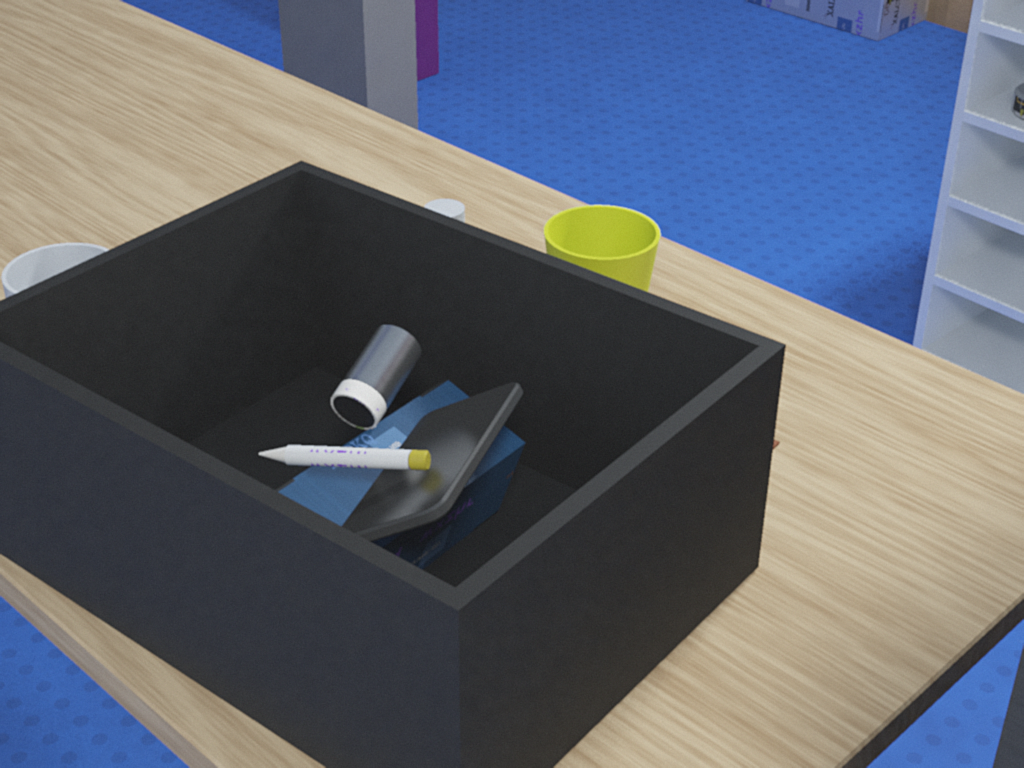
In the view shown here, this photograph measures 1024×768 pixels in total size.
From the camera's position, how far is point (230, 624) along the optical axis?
2.805 ft

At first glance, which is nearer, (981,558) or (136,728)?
(981,558)

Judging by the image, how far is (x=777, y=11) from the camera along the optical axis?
12.167 ft

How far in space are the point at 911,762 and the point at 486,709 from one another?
3.519 ft

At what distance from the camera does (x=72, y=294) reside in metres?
0.975

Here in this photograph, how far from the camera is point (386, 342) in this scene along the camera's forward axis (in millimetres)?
976

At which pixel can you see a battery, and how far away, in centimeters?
[376,377], 96.1 centimeters

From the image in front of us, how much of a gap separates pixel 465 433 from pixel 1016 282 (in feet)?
5.301

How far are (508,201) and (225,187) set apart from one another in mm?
270

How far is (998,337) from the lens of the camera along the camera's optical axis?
2434 mm

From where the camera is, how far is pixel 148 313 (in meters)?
1.034

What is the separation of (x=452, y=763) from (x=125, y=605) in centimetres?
26.0

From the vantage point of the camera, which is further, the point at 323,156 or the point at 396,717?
the point at 323,156

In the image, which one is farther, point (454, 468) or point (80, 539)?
point (80, 539)

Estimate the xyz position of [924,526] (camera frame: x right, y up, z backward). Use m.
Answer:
(0.279, -0.096, -1.044)

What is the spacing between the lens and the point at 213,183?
1.474 meters

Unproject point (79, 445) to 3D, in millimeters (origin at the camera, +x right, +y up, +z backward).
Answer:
(-245, -35, -876)

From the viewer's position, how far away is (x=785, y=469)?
1.097 m
